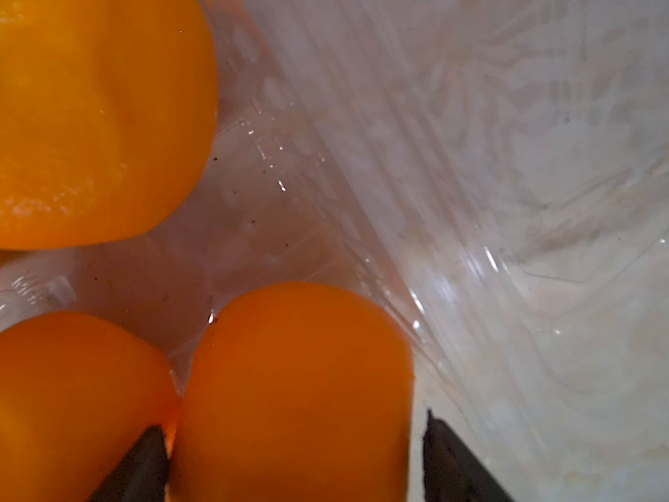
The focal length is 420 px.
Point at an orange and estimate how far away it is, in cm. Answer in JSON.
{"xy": [18, 40], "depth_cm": 7.8}
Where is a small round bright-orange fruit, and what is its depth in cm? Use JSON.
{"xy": [289, 461], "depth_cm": 8.4}
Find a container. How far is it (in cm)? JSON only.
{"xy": [552, 56], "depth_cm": 14.5}
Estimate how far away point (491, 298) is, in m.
0.163
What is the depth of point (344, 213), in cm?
15.0
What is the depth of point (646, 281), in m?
0.167
